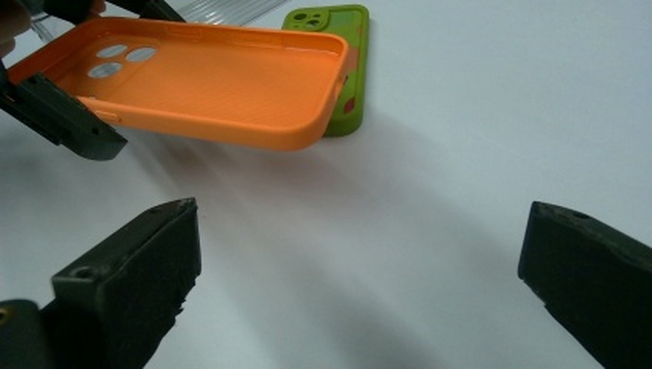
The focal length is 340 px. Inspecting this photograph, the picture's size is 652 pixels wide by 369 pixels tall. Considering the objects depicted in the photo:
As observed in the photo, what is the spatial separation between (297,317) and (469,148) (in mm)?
136

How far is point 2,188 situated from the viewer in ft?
0.79

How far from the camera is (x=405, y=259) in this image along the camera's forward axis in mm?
164

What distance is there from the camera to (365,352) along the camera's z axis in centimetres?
14.2

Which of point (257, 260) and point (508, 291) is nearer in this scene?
point (508, 291)

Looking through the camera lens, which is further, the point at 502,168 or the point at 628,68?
the point at 628,68

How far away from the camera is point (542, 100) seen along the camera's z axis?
0.21 meters

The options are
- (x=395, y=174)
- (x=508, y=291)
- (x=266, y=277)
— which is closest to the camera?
(x=508, y=291)

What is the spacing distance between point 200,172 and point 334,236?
0.335 ft

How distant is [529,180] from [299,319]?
141 mm

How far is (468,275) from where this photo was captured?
15.5 centimetres

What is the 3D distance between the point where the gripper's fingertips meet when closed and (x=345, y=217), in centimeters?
7.2

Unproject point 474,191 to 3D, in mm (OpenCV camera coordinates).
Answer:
(81, 4, 181)

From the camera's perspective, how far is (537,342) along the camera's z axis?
0.14m

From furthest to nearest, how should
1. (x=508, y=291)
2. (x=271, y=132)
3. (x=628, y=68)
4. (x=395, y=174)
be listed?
(x=628, y=68), (x=395, y=174), (x=508, y=291), (x=271, y=132)

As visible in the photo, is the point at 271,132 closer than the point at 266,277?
Yes

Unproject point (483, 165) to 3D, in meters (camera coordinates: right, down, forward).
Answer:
(0.090, -0.011, 0.190)

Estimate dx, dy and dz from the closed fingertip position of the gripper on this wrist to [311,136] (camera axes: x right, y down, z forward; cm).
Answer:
(-1.4, -2.5, 1.5)

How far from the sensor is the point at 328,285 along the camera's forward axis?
0.16 metres

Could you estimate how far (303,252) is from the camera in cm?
17.4

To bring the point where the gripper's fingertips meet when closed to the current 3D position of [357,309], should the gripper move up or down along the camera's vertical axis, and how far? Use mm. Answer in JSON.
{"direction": "down", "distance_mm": 51}

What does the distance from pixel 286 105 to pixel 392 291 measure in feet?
0.32

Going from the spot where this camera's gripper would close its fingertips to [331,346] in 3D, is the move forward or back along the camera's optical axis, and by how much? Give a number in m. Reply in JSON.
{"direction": "forward", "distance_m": 0.033}

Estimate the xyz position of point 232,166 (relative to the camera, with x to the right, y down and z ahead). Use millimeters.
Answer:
(-61, -12, 218)

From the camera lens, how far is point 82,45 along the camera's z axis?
18.2 centimetres

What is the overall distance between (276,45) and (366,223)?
10.5 centimetres

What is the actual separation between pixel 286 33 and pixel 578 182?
17.1 centimetres
